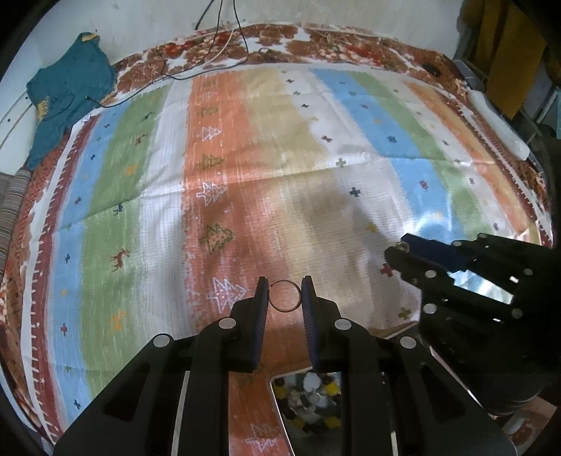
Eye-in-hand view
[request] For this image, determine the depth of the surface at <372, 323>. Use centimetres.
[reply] Roughly 21.1 cm.
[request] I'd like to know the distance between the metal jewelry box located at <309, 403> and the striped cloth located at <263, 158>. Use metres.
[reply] That's roughly 0.315 m.
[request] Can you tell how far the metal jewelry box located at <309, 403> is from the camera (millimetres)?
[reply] 160 mm.
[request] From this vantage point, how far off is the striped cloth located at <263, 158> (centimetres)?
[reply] It's about 30.3 cm away.
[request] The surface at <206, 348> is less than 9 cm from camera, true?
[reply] Yes
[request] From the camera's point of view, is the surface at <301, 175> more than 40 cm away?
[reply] No
